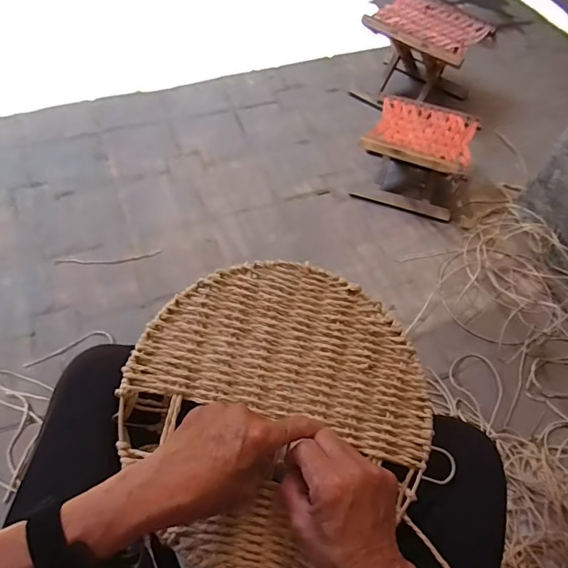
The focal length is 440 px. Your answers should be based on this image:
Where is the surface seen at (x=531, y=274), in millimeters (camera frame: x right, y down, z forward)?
(668, -21, 1195)

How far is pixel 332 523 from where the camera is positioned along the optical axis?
0.976 feet

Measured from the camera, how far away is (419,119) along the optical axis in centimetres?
123.5

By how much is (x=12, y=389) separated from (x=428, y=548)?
0.899 m

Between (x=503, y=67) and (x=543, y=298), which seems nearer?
(x=543, y=298)

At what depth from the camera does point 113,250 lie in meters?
1.160

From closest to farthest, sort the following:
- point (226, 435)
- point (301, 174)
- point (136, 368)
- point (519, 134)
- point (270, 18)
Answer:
1. point (226, 435)
2. point (136, 368)
3. point (301, 174)
4. point (519, 134)
5. point (270, 18)

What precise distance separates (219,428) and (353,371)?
5.90 inches

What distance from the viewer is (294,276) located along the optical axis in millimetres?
445

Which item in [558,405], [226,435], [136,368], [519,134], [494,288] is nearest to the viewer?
[226,435]

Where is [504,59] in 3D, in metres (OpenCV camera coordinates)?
(0.833, -0.835, 1.764)

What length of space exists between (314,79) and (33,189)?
3.256ft

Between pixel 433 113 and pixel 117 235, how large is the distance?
905 millimetres

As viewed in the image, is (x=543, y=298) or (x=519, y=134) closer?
(x=543, y=298)

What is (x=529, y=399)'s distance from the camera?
0.995 meters

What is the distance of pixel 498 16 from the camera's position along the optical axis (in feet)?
6.587

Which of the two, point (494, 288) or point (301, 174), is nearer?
point (494, 288)

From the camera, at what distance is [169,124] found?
142.5cm

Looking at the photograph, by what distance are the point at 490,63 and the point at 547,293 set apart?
102.4cm

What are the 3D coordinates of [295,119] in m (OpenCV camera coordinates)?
(0.038, -0.525, 1.523)

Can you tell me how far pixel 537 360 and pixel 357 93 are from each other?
3.453ft

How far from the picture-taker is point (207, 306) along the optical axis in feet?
1.389

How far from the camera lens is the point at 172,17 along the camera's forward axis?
85.14 inches
